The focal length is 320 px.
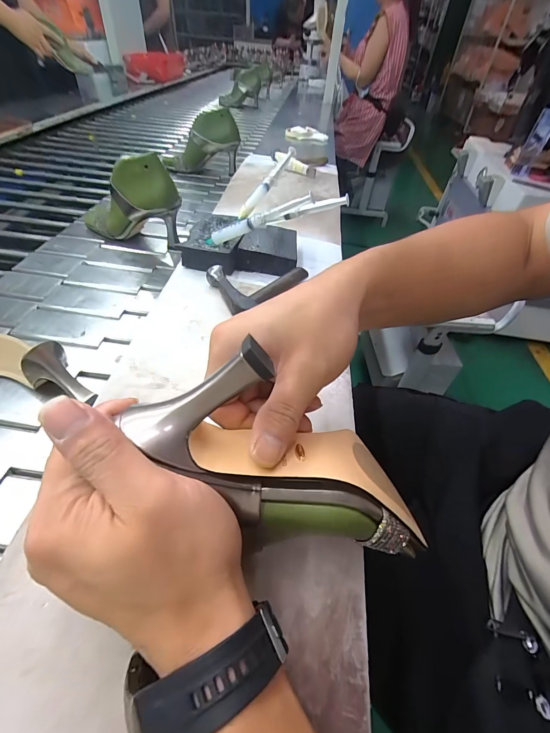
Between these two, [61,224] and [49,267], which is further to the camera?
[61,224]

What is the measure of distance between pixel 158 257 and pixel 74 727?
2.003 ft

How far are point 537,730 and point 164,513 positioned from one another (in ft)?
0.995

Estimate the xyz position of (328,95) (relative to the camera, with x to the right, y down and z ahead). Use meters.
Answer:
(0.288, -1.464, 1.755)

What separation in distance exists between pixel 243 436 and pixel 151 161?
0.518 meters

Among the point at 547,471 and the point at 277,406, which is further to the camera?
the point at 547,471

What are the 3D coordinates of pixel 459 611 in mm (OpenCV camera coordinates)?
(195, 260, 343)

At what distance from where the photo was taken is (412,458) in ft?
1.621

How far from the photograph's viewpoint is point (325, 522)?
0.184m

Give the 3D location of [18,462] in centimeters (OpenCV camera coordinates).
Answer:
(-25.4, 9.5, 32.2)

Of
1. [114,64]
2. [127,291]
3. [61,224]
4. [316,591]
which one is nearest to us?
[316,591]

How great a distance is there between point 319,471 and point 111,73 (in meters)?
2.481

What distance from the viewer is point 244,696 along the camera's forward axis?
126 mm

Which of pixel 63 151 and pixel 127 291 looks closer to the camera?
pixel 127 291

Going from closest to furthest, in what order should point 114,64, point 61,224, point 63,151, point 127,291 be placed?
1. point 127,291
2. point 61,224
3. point 63,151
4. point 114,64

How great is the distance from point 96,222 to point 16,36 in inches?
53.22

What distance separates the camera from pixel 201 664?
12.9 centimetres

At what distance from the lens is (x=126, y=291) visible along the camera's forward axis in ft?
1.732

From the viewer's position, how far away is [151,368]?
1.111ft

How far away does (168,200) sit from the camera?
0.561 m

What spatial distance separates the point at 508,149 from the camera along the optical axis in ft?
4.714

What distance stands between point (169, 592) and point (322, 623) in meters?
0.129

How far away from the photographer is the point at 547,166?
127.5cm
